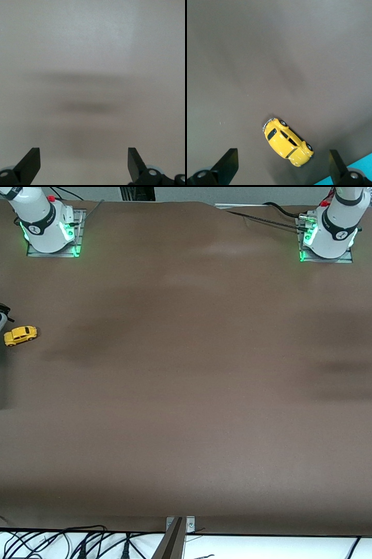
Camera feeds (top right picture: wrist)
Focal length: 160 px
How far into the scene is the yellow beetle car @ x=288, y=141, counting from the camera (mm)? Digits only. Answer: 280
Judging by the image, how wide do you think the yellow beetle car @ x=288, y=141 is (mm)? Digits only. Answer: 50
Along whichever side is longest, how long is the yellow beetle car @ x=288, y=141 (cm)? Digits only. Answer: 11.0
